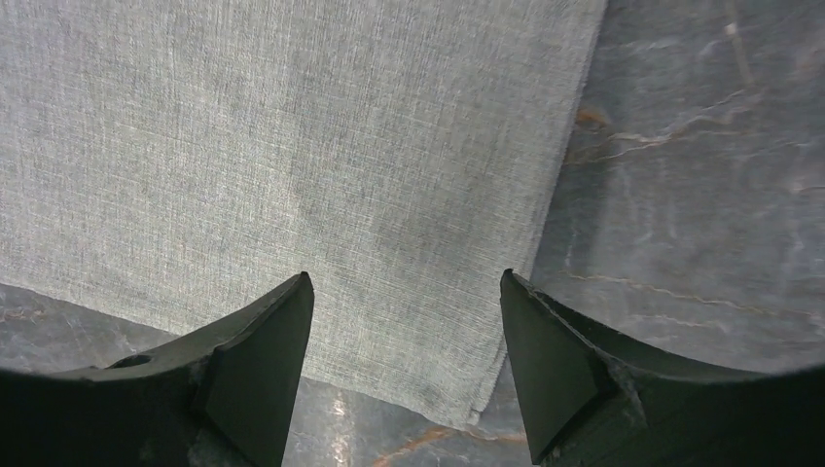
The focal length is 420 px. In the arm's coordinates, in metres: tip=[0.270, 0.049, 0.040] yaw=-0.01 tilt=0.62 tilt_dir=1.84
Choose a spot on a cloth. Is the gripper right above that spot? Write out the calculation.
Cloth: pixel (250, 140)
Going straight down, the gripper lands at: (423, 249)
Error right in the picture ≈ -0.076 m
Error up in the picture ≈ 0.045 m
Picture right, in the arm's axes = (cos(yaw), sin(yaw)) = (cos(-0.01), sin(-0.01)) = (1.000, -0.010)
Picture up, in the arm's axes = (-sin(yaw), cos(yaw)) = (0.010, 1.000)
Move = error right · picture right + error up · picture up = -0.076 · (1.000, -0.010) + 0.045 · (0.010, 1.000) = (-0.076, 0.046) m
Target = tip + move = (0.270, 0.049) + (-0.076, 0.046) = (0.194, 0.095) m
Length of the move = √((-0.076)² + 0.046²) = 0.089 m
Lined up (within 0.02 m)? 0.089 ≥ 0.02, so no
